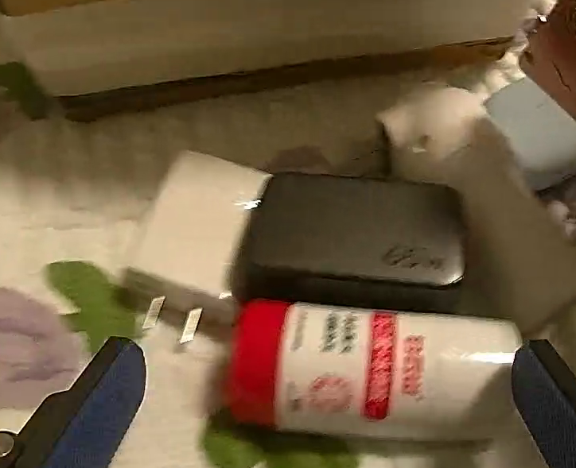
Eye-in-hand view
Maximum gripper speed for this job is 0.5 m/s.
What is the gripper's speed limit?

The gripper's speed limit is 0.5 m/s.

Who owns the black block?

The photo can't show that.

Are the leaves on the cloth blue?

No, they're green.

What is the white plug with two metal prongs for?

Drawing power from a wall outlet.

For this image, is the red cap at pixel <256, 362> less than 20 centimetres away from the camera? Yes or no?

yes

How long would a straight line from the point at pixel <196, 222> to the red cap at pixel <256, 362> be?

6.0 centimetres

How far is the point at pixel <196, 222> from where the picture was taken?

16.3 centimetres

